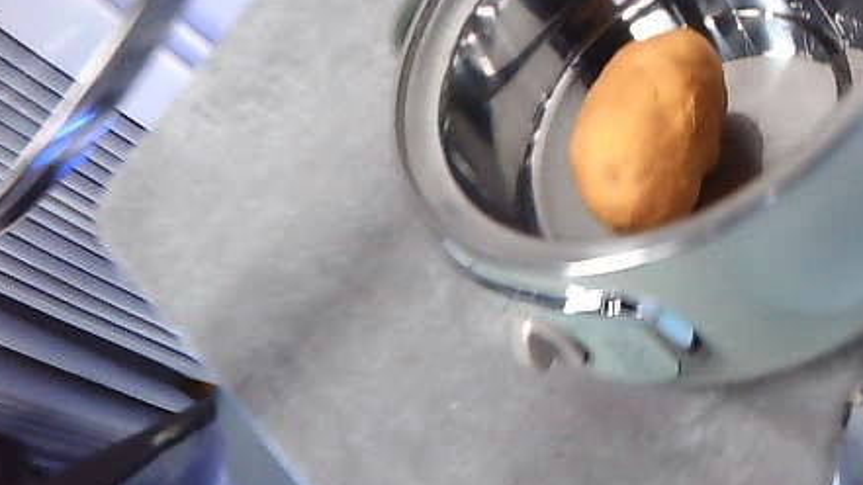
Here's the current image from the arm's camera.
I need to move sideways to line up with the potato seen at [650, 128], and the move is 5.0 centimetres to the right.
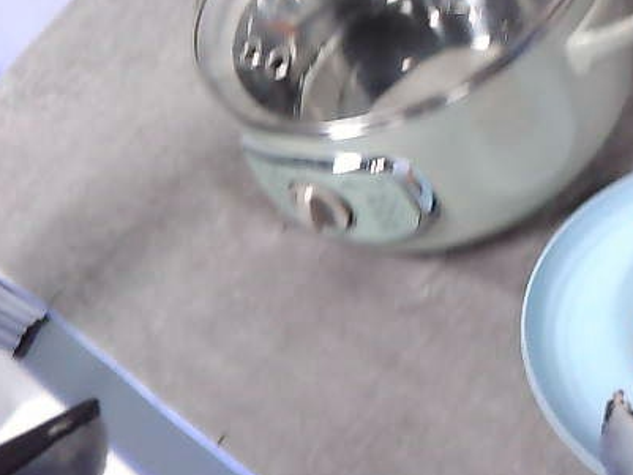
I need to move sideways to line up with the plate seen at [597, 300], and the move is 13.5 centimetres to the right.
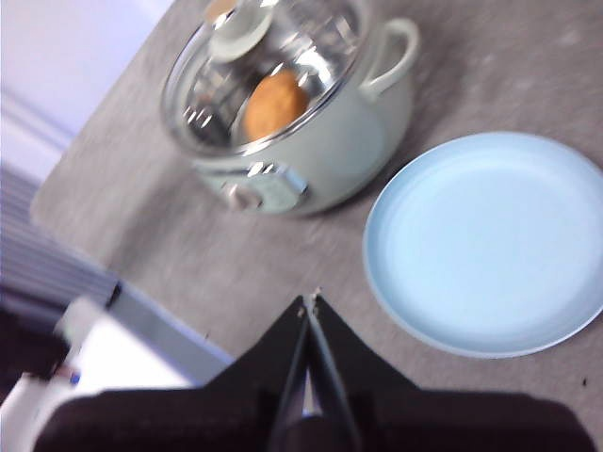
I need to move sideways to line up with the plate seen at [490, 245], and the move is 15.6 centimetres to the right.
